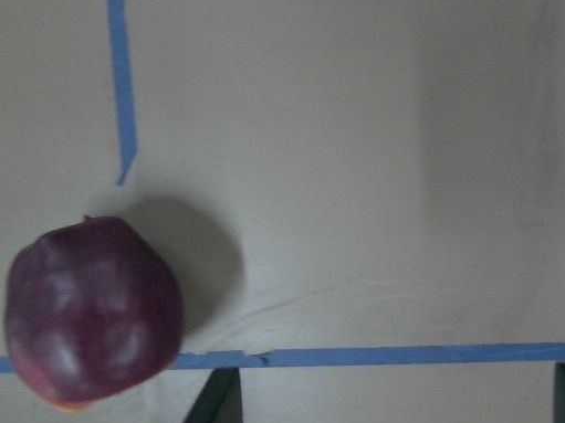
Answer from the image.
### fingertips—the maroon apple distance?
The maroon apple is 14.2 centimeters away.

